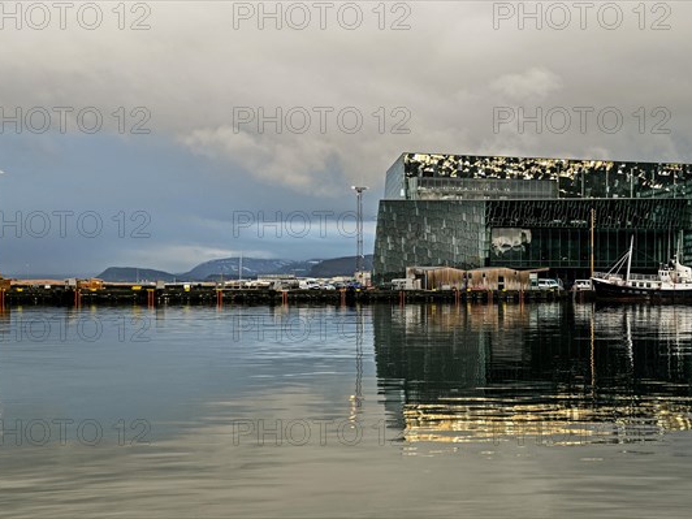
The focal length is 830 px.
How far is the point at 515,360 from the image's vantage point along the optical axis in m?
42.8

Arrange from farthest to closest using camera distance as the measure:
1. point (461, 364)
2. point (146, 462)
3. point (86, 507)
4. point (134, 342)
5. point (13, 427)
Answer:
point (134, 342)
point (461, 364)
point (13, 427)
point (146, 462)
point (86, 507)

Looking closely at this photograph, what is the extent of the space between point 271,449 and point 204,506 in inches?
206

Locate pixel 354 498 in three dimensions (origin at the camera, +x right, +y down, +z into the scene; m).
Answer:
(0.17, 4.72, 16.37)

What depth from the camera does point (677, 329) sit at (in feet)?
229

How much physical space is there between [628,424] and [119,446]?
14394 millimetres

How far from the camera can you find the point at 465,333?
6326 centimetres

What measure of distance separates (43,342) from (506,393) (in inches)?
1450

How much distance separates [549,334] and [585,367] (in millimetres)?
23298

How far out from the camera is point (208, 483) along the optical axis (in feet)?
57.9

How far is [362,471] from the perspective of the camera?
728 inches

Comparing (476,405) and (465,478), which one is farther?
(476,405)

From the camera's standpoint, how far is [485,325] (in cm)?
7473

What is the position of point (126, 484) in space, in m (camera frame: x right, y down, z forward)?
(-4.60, 4.73, 17.52)

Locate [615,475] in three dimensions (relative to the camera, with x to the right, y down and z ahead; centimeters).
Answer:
(586, 469, 1793)

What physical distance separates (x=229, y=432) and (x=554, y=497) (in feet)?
33.9

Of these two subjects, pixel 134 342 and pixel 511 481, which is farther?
pixel 134 342

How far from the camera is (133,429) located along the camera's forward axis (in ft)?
78.6

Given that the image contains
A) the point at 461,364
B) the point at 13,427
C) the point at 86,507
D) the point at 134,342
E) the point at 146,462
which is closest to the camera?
the point at 86,507

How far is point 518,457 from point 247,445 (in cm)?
692

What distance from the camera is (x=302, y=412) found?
2675 centimetres

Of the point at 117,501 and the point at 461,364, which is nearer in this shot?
the point at 117,501

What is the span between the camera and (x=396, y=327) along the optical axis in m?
73.1
